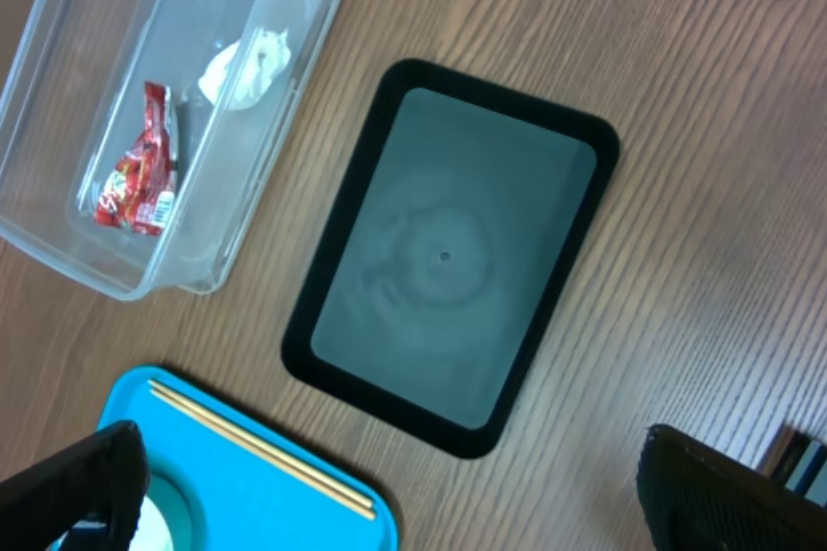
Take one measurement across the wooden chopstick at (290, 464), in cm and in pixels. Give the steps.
True span ≈ 23.8 cm
Edge pixels: (152, 388), (374, 511)
Apparent span = √((374 - 152)² + (511 - 388)²) = 254 px
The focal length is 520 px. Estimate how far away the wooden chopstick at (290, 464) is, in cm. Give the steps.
Distance from the camera = focal length · true span / apparent span = 520 · 23.8 / 254 = 48.7 cm
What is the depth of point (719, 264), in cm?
38.3
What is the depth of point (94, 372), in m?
0.515
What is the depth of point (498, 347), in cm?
42.1
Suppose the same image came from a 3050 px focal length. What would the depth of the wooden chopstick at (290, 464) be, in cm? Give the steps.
Distance from the camera = focal length · true span / apparent span = 3050 · 23.8 / 254 = 285.8 cm
